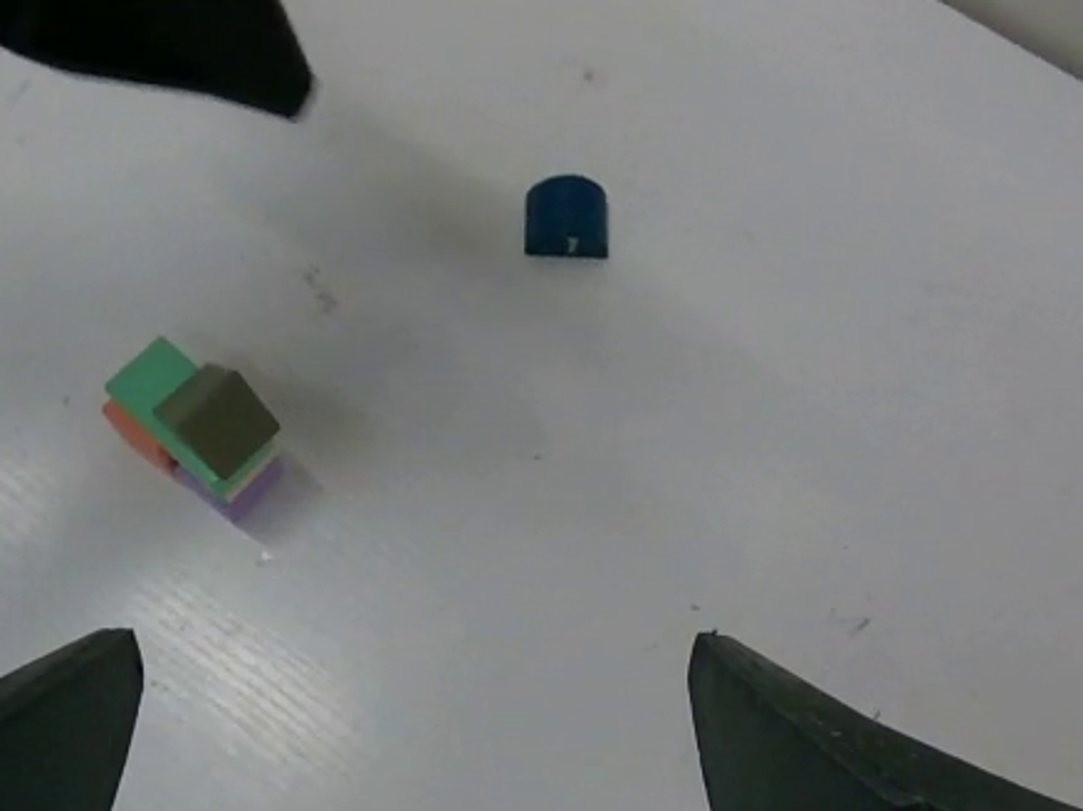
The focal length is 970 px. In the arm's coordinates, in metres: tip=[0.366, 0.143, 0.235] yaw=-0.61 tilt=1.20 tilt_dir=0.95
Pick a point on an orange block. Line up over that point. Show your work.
Orange block: at (124, 426)
Where the gripper would land: (418, 778)
Gap right in the image ≈ -0.114 m
Gap up in the image ≈ 0.126 m
Image right, in the arm's axes = (cos(yaw), sin(yaw)) = (cos(-0.61), sin(-0.61)) = (0.820, -0.573)
Image up, in the arm's axes = (-sin(yaw), cos(yaw)) = (0.573, 0.820)
Move = gap right × image right + gap up × image up = -0.114 × (0.820, -0.573) + 0.126 × (0.573, 0.820) = (-0.021, 0.169) m
Target = tip + move = (0.366, 0.143) + (-0.021, 0.169) = (0.345, 0.312) m
Length of the move = √((-0.021)² + 0.169²) = 0.170 m
Lined up already (within 0.02 m)? 0.170 ≥ 0.02, so no
